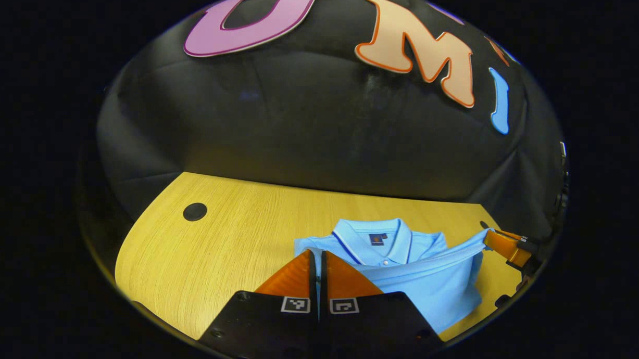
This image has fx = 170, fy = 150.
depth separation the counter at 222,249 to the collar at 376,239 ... 58 millimetres
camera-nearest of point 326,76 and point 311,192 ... point 326,76
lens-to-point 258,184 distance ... 335 millimetres
